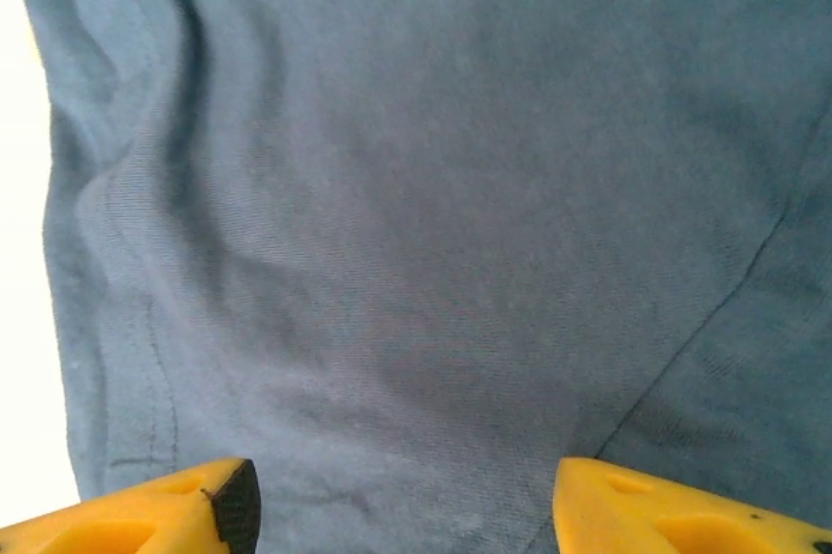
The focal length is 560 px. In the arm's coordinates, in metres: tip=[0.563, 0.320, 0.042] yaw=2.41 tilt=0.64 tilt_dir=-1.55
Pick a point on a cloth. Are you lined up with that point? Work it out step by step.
Cloth: pixel (427, 214)
Where the gripper would land, going straight down: (457, 446)
Offset right in the image ≈ -0.005 m
Offset up in the image ≈ 0.048 m
Image right, in the arm's axes = (cos(yaw), sin(yaw)) = (cos(2.41), sin(2.41)) = (-0.744, 0.668)
Image up, in the arm's axes = (-sin(yaw), cos(yaw)) = (-0.668, -0.744)
Move = offset right × image right + offset up × image up = -0.005 × (-0.744, 0.668) + 0.048 × (-0.668, -0.744) = (-0.028, -0.039) m
Goal = tip + move = (0.563, 0.320) + (-0.028, -0.039) = (0.535, 0.281) m
Length of the move = √((-0.028)² + (-0.039)²) = 0.048 m
Lined up (within 0.02 m)? 0.048 ≥ 0.02, so no
